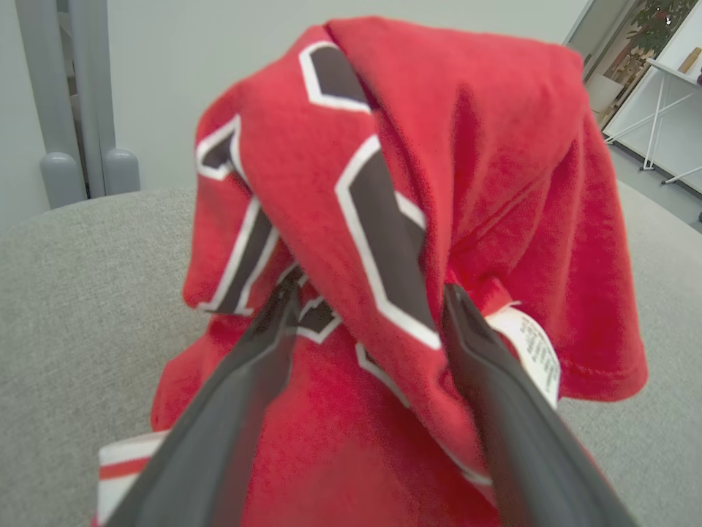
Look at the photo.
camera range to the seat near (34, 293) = 0.203 meters
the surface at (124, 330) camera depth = 0.190 meters
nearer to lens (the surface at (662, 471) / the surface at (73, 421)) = the surface at (73, 421)
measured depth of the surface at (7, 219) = 0.457 meters
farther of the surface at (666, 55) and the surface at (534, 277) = the surface at (666, 55)
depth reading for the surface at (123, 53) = 0.412 meters
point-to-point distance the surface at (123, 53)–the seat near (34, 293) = 0.347 meters
